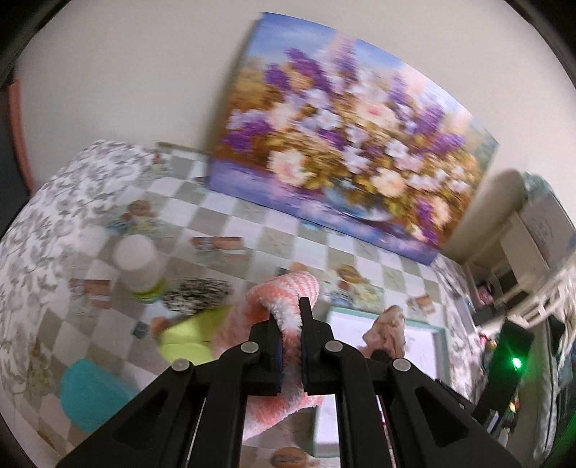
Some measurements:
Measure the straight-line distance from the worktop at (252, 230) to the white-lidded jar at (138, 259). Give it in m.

Approximately 0.237 m

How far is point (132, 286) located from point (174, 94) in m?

Approximately 0.462 m

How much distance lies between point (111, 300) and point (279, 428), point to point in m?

Approximately 0.305 m

